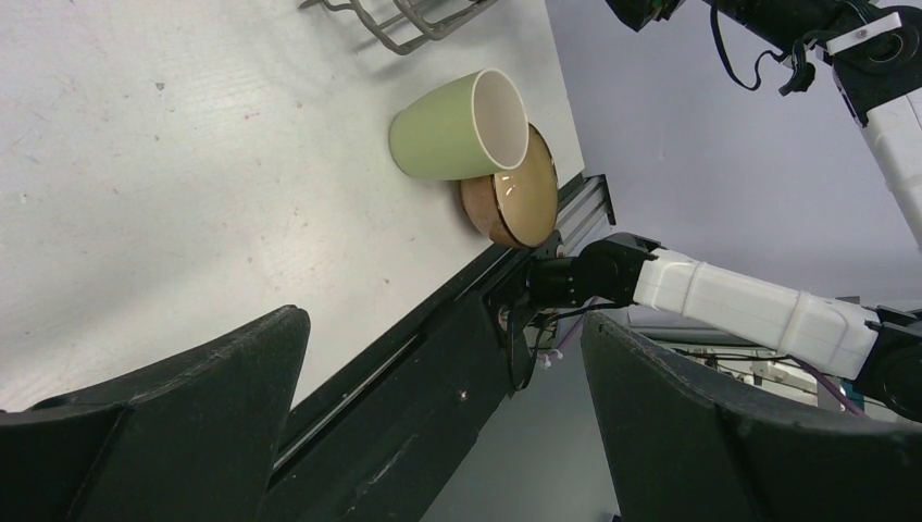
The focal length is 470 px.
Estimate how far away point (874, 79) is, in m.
0.342
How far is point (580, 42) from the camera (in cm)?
72.1
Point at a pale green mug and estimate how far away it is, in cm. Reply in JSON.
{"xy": [459, 133], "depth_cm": 35.9}
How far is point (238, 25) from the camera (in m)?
0.314
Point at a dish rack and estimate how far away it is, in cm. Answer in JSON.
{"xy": [452, 22], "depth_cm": 37.2}
